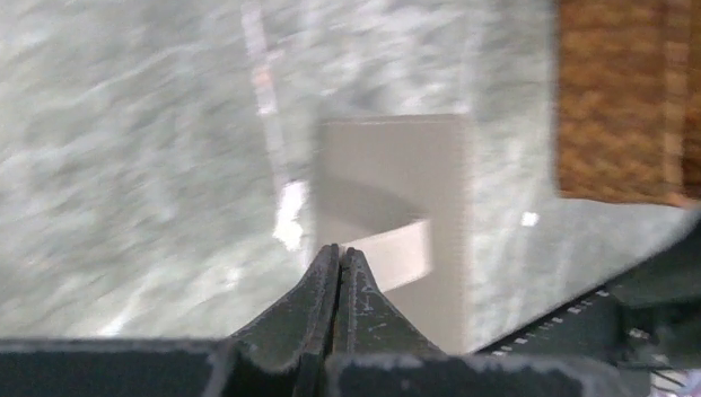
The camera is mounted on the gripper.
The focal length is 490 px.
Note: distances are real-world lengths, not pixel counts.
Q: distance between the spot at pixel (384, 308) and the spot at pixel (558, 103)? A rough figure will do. The vector from the spot at pixel (384, 308) to the spot at pixel (558, 103) has a length of 28 cm.
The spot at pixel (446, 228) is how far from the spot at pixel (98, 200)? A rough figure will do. distance from the spot at pixel (98, 200) to the spot at pixel (446, 228) is roughly 14 cm
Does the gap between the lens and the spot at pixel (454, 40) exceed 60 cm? no
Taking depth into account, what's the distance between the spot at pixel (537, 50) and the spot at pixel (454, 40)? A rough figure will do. The segment joining the spot at pixel (537, 50) and the spot at pixel (454, 40) has a length of 7 cm.
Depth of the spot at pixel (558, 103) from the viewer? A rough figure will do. The depth at the spot at pixel (558, 103) is 32 cm.
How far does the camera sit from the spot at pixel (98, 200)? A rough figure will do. From where the picture was taken, the spot at pixel (98, 200) is about 19 cm away.
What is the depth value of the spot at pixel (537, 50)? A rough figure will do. The spot at pixel (537, 50) appears at a camera distance of 32 cm.
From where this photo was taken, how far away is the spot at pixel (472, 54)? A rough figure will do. From where the picture was taken, the spot at pixel (472, 54) is about 29 cm away.
